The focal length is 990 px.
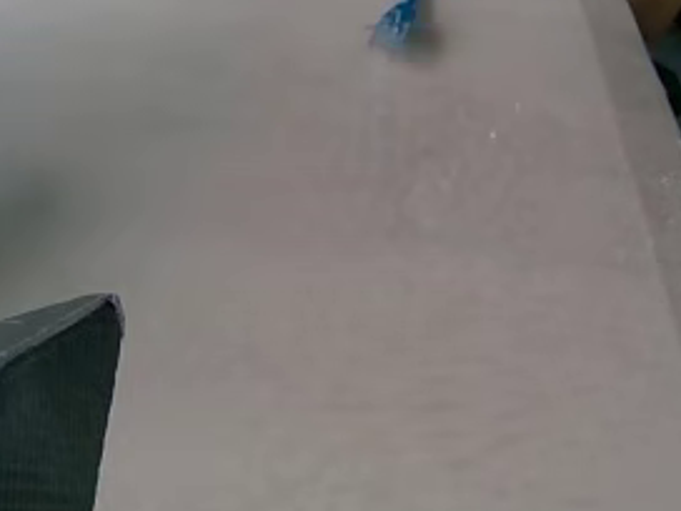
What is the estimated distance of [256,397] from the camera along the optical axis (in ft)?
0.773

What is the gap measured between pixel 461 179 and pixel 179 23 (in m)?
0.145

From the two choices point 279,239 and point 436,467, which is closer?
point 436,467

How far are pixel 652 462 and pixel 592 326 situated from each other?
4.8 cm

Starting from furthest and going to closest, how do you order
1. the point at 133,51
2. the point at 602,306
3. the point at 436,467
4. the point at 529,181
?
the point at 133,51 → the point at 529,181 → the point at 602,306 → the point at 436,467

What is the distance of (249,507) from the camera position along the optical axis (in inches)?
8.23

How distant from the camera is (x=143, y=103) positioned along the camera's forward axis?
34.5cm

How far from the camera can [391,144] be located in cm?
33.2

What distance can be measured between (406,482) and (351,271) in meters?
0.076

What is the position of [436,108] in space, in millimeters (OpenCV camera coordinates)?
(34, -52, 352)

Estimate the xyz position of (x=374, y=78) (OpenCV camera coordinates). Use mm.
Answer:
(13, -65, 367)

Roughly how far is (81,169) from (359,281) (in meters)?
0.099

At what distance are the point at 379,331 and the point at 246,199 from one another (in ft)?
0.232

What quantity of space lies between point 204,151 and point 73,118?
0.048 meters

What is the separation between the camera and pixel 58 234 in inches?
11.19

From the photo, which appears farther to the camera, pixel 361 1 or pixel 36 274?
pixel 361 1

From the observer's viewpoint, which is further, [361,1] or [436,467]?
[361,1]

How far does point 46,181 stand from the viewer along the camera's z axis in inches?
12.00

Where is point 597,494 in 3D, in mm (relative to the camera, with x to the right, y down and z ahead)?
(56, 52, 215)

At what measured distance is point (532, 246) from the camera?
289 millimetres

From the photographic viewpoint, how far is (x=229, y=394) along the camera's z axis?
23.6 centimetres

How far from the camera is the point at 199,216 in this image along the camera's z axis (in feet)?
0.965

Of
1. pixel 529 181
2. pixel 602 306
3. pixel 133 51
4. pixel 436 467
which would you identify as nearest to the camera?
pixel 436 467
